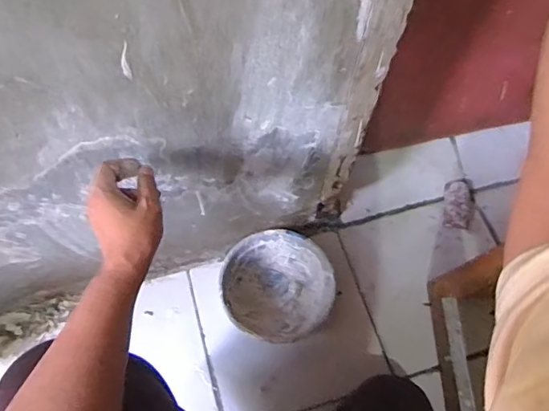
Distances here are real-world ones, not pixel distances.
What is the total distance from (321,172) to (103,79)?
1.284 ft

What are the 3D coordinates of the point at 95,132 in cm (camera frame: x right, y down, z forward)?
(-18.9, -7.7, 49.6)

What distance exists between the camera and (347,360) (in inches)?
34.70

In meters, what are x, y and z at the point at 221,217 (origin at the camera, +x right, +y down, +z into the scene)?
(-0.091, 0.020, 0.798)

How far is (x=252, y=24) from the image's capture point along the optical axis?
427 mm

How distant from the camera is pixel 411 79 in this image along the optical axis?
79.7cm

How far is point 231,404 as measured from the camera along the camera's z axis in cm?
82.4

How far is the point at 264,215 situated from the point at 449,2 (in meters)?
0.434

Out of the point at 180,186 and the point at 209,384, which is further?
the point at 209,384

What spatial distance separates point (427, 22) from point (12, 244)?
2.192 ft

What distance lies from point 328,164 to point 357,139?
0.210 feet

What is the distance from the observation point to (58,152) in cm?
51.0

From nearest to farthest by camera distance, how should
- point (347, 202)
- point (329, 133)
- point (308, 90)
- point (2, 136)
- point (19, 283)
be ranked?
point (2, 136), point (308, 90), point (329, 133), point (19, 283), point (347, 202)

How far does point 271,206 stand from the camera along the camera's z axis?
0.802 meters

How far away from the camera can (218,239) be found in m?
0.890

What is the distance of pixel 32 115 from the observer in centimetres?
44.8

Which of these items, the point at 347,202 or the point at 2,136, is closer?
the point at 2,136

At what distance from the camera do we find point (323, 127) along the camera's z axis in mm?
625

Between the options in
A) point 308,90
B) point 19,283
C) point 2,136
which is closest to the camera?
point 2,136

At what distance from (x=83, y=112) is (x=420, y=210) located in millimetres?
713

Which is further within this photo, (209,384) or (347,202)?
(347,202)

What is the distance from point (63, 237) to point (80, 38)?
0.392 metres

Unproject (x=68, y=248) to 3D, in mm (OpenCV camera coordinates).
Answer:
(-315, 66, 718)
